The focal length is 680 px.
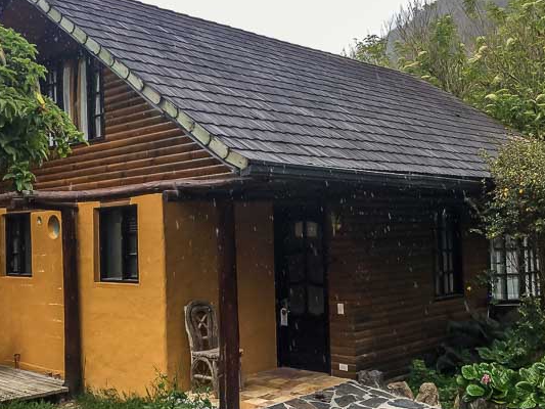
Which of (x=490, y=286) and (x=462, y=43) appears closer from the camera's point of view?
(x=490, y=286)

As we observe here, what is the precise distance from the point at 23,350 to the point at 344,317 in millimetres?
5107

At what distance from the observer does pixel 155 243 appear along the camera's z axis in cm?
818

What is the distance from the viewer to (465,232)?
11103 millimetres

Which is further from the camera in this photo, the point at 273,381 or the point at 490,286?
the point at 490,286

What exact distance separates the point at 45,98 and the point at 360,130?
4472 millimetres

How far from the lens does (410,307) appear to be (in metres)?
9.83

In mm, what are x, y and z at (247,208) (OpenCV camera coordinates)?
(-337, 50, 9314)

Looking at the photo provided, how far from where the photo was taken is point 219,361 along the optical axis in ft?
23.4

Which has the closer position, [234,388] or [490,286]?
[234,388]

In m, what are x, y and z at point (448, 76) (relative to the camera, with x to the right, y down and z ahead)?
(5.95, -4.34, 23.05)

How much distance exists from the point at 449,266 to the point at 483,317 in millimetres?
1088

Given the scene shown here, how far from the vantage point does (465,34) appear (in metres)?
26.5

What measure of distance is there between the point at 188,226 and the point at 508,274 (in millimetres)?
5380

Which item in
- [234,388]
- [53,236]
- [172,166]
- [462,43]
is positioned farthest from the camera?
[462,43]

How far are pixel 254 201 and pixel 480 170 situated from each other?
3.56 m

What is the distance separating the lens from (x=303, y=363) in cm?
942

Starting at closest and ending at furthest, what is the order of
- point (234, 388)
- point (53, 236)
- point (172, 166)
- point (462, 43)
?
1. point (234, 388)
2. point (172, 166)
3. point (53, 236)
4. point (462, 43)

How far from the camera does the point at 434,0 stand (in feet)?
85.8

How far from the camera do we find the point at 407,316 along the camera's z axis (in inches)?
383

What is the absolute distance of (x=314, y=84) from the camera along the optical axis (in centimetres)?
1123

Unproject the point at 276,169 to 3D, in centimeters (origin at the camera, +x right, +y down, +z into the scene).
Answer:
(4, -35, 666)

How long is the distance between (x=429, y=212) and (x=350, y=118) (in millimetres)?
1952
